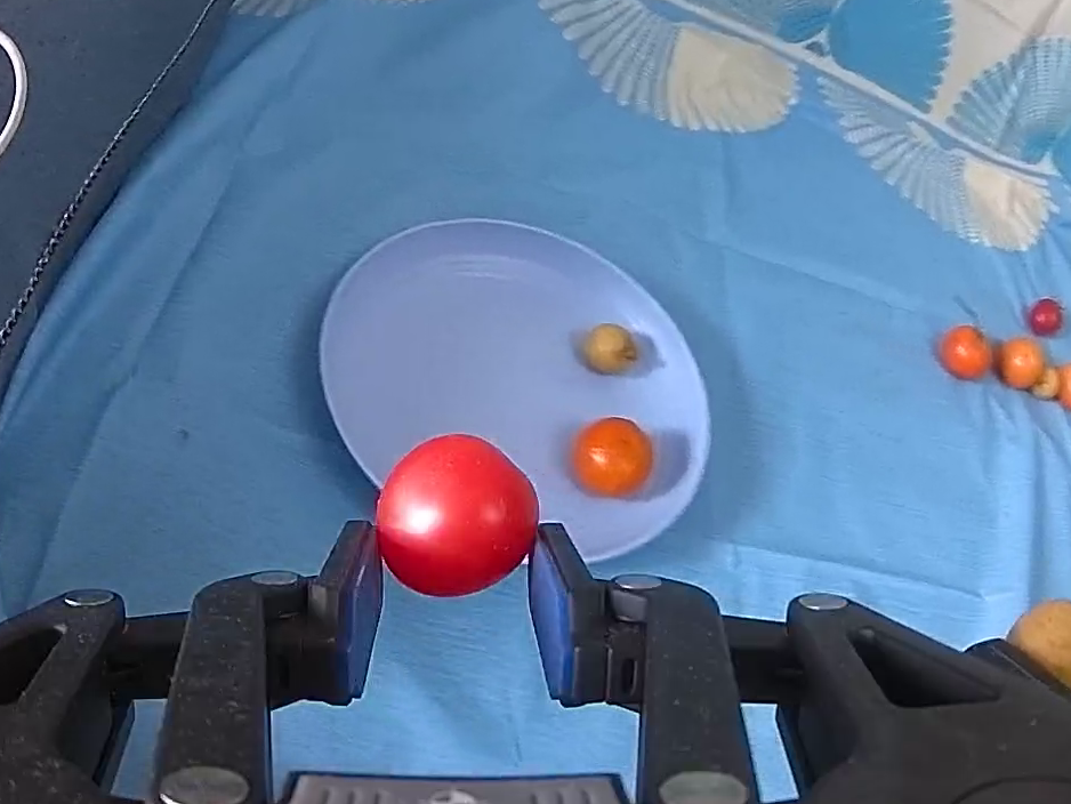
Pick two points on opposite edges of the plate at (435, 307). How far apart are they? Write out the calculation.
Actual size ≈ 19.7 cm
Opposite edges: (326, 308), (709, 444)
Apparent size = √((709 - 326)² + (444 - 308)²) = 406 px
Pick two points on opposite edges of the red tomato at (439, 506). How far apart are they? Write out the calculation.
Actual size ≈ 2.7 cm
Opposite edges: (396, 463), (508, 575)
Apparent size = √((508 - 396)² + (575 - 463)²) = 158 px
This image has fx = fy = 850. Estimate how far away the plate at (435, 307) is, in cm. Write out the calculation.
Depth = focal length × actual size / apparent size = 850 × 19.7 / 406 = 41.2 cm
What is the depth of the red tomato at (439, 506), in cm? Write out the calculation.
Depth = focal length × actual size / apparent size = 850 × 2.7 / 158 = 14.5 cm
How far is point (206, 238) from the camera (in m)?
0.423
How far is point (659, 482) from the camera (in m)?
0.395
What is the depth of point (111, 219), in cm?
39.7
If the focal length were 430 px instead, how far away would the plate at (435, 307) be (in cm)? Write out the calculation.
Depth = focal length × actual size / apparent size = 430 × 19.7 / 406 = 20.9 cm
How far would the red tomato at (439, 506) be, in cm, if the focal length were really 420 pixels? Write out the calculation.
Depth = focal length × actual size / apparent size = 420 × 2.7 / 158 = 7.2 cm
